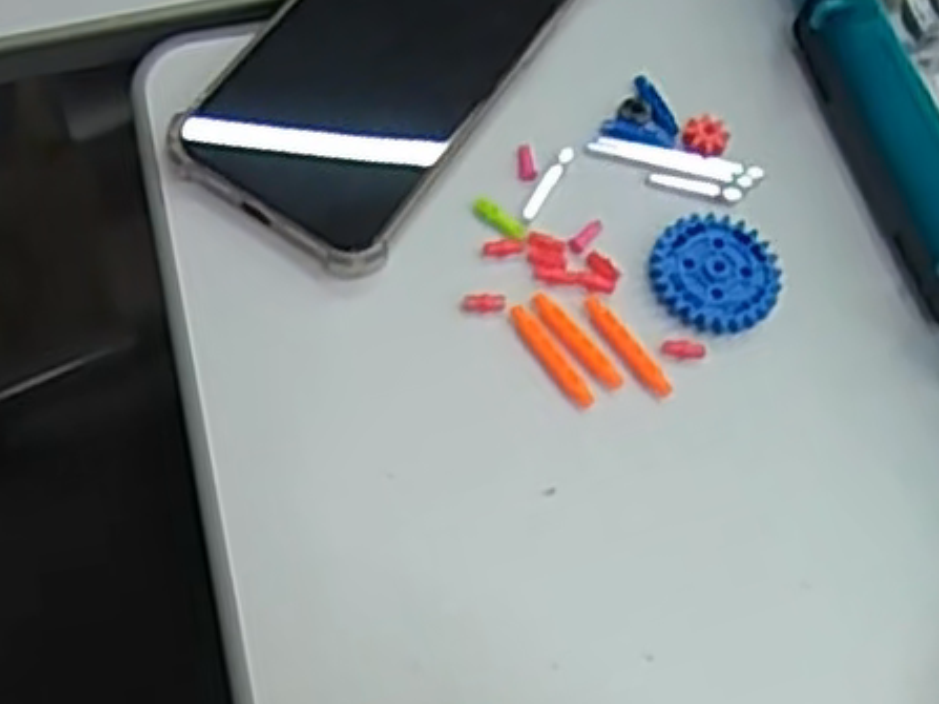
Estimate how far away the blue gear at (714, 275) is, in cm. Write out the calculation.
Endpoints: (646, 274), (782, 274)
Actual size: about 4.2 cm
Apparent size = 782 - 646 = 136 px
Focal length: about 1320 px
Depth = focal length * actual size / apparent size = 1320 * 4.2 / 136 = 40.8 cm
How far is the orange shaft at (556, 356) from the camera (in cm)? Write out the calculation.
Endpoints: (513, 305), (588, 408)
Actual size: about 3.8 cm
Apparent size = sqrt((588 - 513)^2 + (408 - 305)^2) = 127 px
Depth = focal length * actual size / apparent size = 1320 * 3.8 / 127 = 39.5 cm
